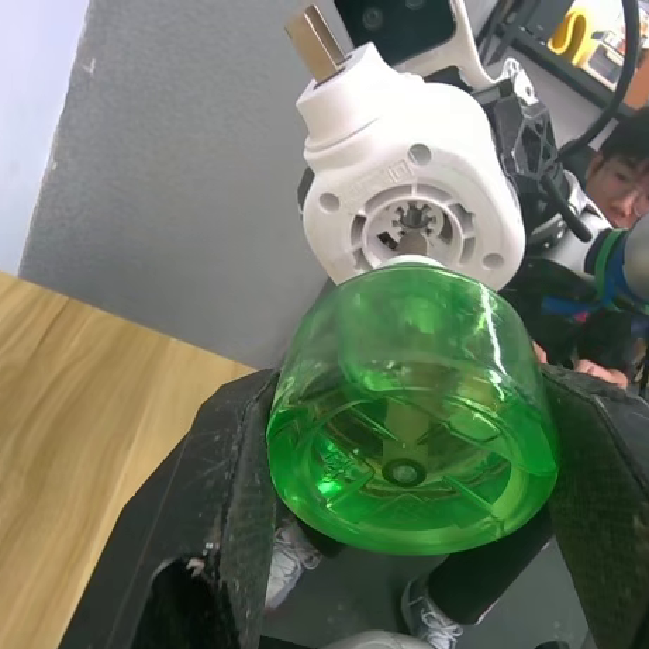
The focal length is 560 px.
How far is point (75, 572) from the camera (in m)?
0.343
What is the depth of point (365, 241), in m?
0.141
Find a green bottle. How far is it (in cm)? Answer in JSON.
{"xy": [411, 432], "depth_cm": 8.5}
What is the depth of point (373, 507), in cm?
9.4
